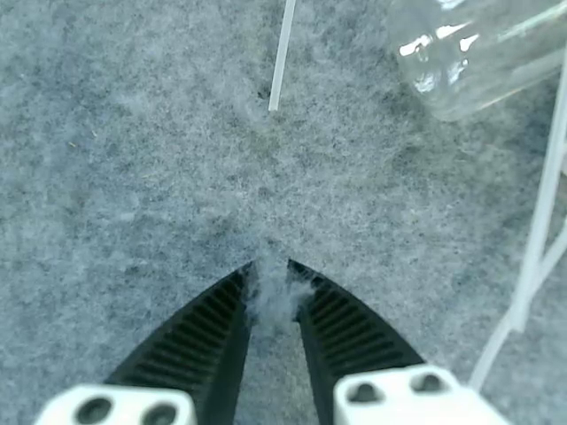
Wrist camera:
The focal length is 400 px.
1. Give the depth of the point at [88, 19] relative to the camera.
14.8 cm
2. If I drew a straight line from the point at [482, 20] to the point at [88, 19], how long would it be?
13.6 cm
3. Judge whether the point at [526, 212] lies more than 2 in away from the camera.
yes
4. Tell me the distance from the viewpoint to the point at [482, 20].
12.5 cm
